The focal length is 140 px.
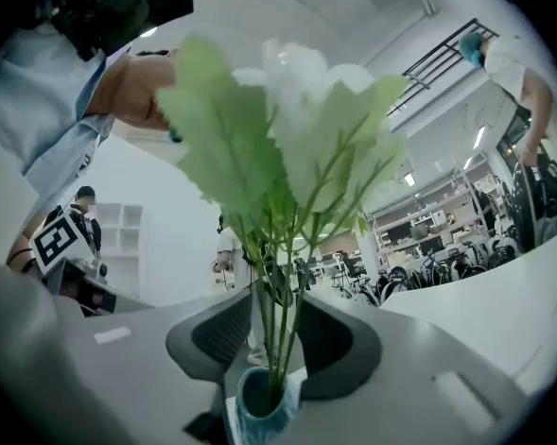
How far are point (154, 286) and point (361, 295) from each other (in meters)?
2.409

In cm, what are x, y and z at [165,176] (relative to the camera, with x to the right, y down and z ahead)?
(-179.3, -74.0, 184.1)

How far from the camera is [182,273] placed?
154.0 centimetres

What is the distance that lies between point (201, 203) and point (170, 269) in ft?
3.531

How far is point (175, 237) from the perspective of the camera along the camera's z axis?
1647 millimetres

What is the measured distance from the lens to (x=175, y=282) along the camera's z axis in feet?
4.725

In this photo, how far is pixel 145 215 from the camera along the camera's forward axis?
1.408 m

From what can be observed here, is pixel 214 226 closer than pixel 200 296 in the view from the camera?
No

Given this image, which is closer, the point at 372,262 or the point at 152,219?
the point at 152,219

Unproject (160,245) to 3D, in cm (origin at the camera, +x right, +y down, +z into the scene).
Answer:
(-149.3, 29.1, 148.2)

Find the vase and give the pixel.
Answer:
(258,408)

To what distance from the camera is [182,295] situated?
143.0cm

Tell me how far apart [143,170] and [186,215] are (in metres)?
1.040

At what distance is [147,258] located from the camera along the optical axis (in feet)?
4.275

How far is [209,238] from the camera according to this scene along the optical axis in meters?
1.923

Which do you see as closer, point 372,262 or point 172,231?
point 172,231

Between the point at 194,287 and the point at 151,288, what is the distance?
520 millimetres

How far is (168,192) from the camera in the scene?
179.3 cm

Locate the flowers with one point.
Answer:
(286,125)
